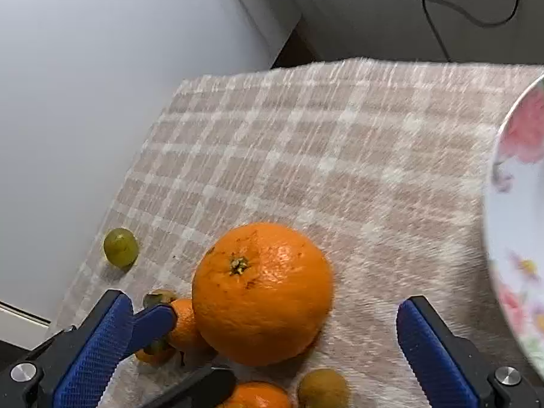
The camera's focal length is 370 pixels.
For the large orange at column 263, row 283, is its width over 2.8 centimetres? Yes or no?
Yes.
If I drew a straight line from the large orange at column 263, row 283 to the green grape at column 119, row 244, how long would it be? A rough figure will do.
19 centimetres.
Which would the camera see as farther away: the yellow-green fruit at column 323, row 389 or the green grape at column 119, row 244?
The green grape.
